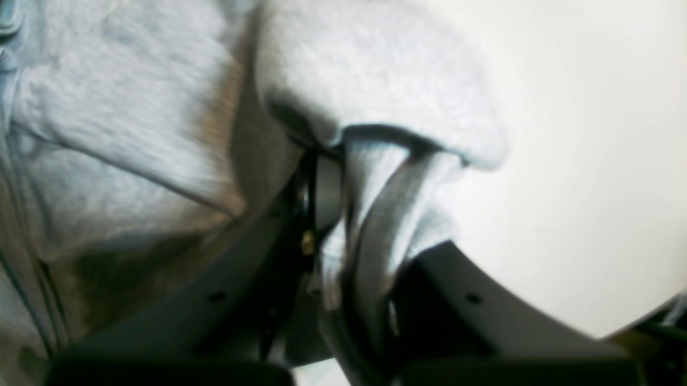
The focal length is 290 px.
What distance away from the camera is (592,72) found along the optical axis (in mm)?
237

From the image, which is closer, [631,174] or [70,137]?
[70,137]

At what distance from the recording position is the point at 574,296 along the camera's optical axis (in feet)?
0.884

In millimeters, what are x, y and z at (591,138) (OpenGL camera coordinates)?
(211, 47, -249)

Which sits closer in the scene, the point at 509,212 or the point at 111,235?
the point at 111,235

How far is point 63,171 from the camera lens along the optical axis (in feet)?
0.384

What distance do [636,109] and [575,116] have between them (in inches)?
3.61

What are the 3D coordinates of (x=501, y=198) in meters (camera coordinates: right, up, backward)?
(0.116, -0.003, -0.217)

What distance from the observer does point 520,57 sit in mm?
205

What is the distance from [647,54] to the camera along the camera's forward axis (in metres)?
0.263

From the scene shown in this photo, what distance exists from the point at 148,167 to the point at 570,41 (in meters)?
0.293

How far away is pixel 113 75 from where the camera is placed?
0.397ft

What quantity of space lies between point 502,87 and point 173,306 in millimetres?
225

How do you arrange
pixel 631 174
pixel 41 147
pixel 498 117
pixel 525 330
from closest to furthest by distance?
pixel 525 330, pixel 41 147, pixel 498 117, pixel 631 174

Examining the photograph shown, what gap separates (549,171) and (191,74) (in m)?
0.256

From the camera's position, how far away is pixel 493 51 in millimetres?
195

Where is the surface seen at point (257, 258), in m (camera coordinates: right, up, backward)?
(-0.020, -0.015, -0.069)

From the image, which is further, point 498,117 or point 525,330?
point 498,117

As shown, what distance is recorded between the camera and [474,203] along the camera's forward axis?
0.206 m

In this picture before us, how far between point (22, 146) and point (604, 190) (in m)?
0.396

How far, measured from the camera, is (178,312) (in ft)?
0.175

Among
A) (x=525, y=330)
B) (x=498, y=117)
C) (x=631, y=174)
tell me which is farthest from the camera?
(x=631, y=174)

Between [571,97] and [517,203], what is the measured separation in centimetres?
9.7
